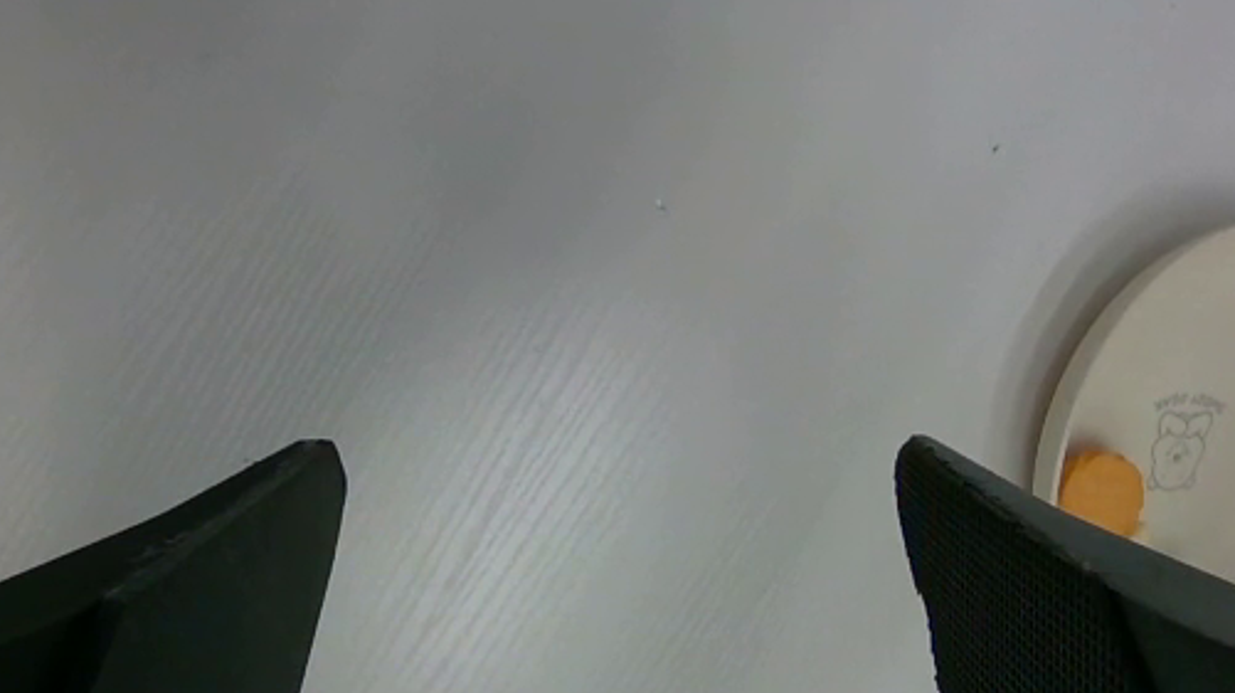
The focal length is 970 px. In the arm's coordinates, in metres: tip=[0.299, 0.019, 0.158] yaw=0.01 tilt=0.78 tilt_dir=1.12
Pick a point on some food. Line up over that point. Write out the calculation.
Food: at (1103, 484)
Spot straight below the gripper: (417, 323)
Gap right in the image ≈ 0.262 m
Gap up in the image ≈ -0.082 m
Image right, in the arm's axes = (cos(yaw), sin(yaw)) = (cos(0.01), sin(0.01)) = (1.000, 0.010)
Image up, in the arm's axes = (-sin(yaw), cos(yaw)) = (-0.010, 1.000)
Move = gap right × image right + gap up × image up = 0.262 × (1.000, 0.010) + (-0.082) × (-0.010, 1.000) = (0.263, -0.079) m
Target = tip + move = (0.299, 0.019) + (0.263, -0.079) = (0.562, -0.060) m
Distance to move = √(0.263² + (-0.079)²) = 0.275 m
Lined up before the move (within 0.02 m)? 0.275 ≥ 0.02, so no
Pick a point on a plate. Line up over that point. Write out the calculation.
Plate: at (1228, 368)
Spot straight below the gripper: (417, 323)
Gap right in the image ≈ 0.348 m
Gap up in the image ≈ -0.045 m
Image right, in the arm's axes = (cos(yaw), sin(yaw)) = (cos(0.01), sin(0.01)) = (1.000, 0.010)
Image up, in the arm's axes = (-sin(yaw), cos(yaw)) = (-0.010, 1.000)
Move = gap right × image right + gap up × image up = 0.348 × (1.000, 0.010) + (-0.045) × (-0.010, 1.000) = (0.348, -0.042) m
Target = tip + move = (0.299, 0.019) + (0.348, -0.042) = (0.647, -0.023) m
Distance to move = √(0.348² + (-0.042)²) = 0.351 m
Lined up before the move (within 0.02 m)? 0.351 ≥ 0.02, so no
